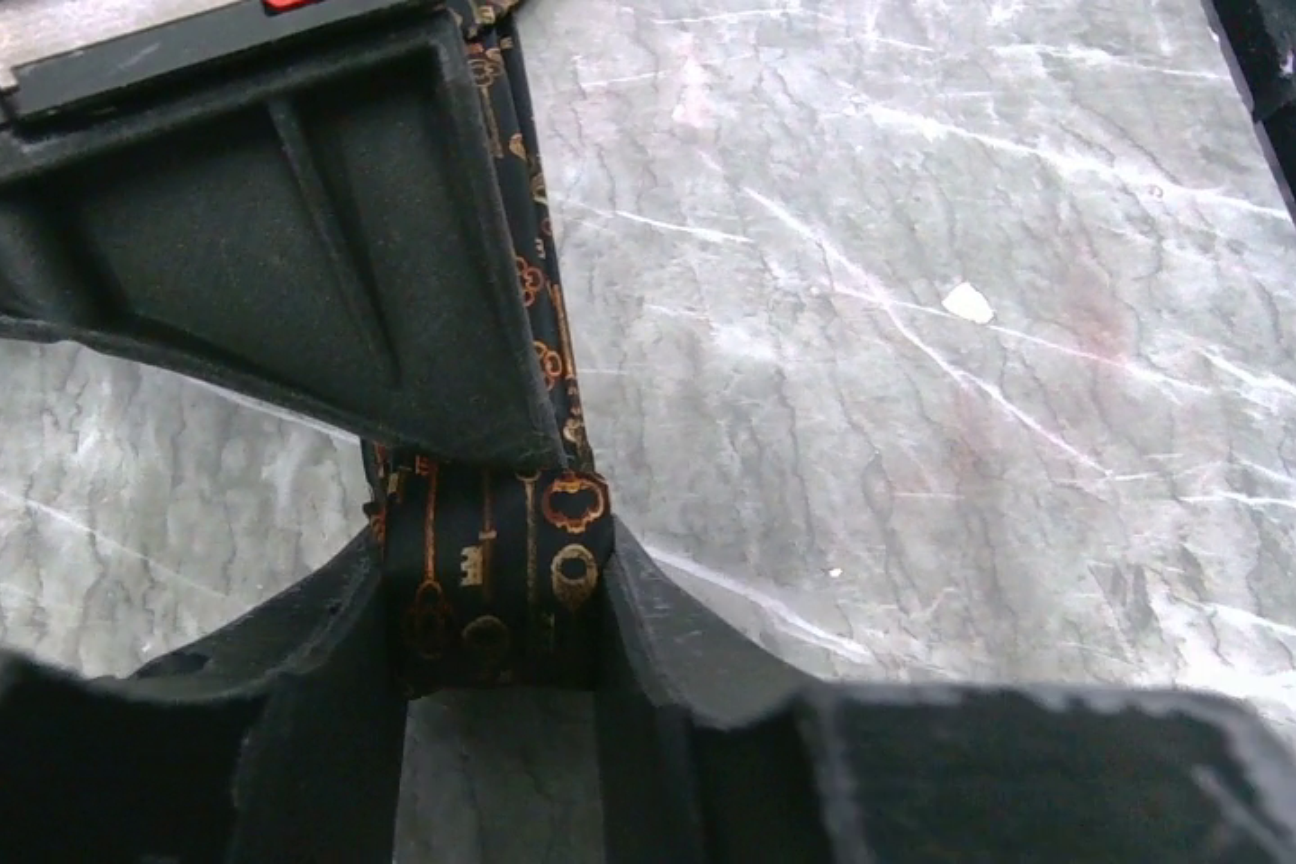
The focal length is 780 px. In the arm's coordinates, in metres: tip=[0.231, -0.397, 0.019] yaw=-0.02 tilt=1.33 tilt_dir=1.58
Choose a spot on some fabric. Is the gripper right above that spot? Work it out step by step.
Fabric: at (494, 535)
Going straight down, the gripper lands at: (509, 527)
Offset right in the image ≈ 0.001 m
Offset up in the image ≈ -0.010 m
Image right, in the arm's axes = (cos(yaw), sin(yaw)) = (cos(-0.02), sin(-0.02)) = (1.000, -0.020)
Image up, in the arm's axes = (-sin(yaw), cos(yaw)) = (0.020, 1.000)
Move = offset right × image right + offset up × image up = 0.001 × (1.000, -0.020) + (-0.010) × (0.020, 1.000) = (0.001, -0.010) m
Target = tip + move = (0.231, -0.397) + (0.001, -0.010) = (0.232, -0.407) m
Length of the move = √(0.001² + (-0.010)²) = 0.010 m
Lined up (within 0.02 m)? 0.010 < 0.02, so yes
